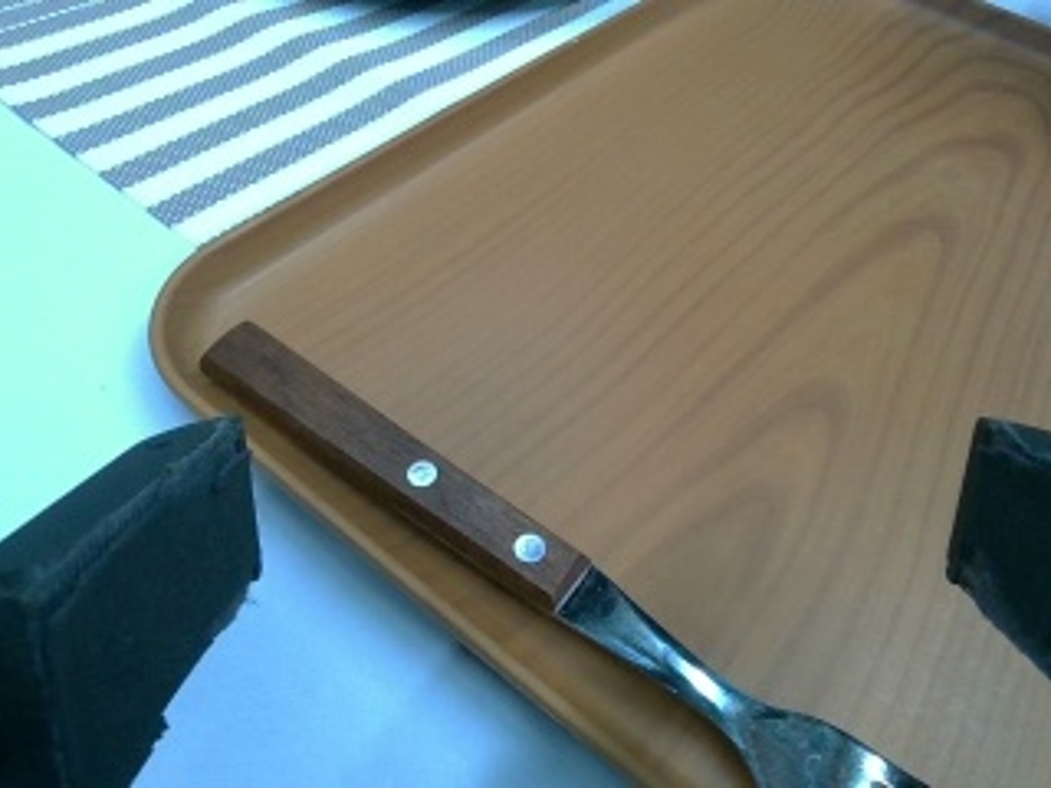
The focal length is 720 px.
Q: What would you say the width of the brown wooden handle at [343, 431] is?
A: The brown wooden handle at [343, 431] has a width of 0.014 m.
